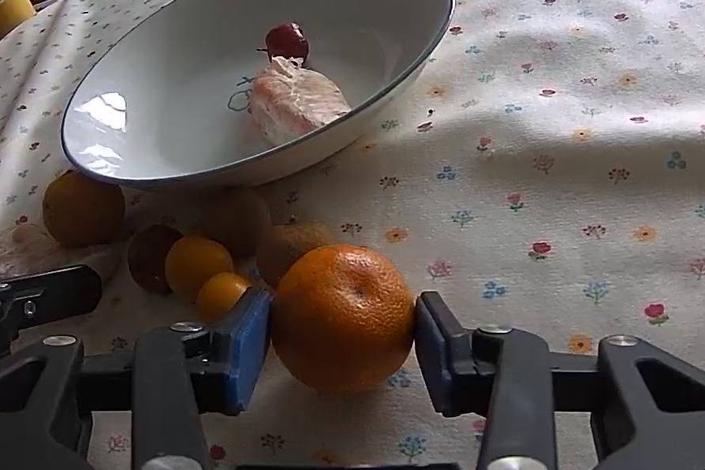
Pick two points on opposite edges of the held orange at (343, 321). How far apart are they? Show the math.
Real span ≈ 3.6 cm
Opposite edges: (339, 394), (348, 244)
Apparent span = sqrt((348 - 339)^2 + (394 - 244)^2) = 150 px
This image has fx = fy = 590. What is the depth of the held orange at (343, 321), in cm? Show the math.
Distance = focal length * real span / apparent span = 590 * 3.6 / 150 = 14.2 cm
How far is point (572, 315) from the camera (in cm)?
16.4
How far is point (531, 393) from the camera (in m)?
0.075
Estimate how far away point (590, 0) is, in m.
0.289
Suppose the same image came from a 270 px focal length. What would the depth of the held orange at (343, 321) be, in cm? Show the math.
Distance = focal length * real span / apparent span = 270 * 3.6 / 150 = 6.5 cm
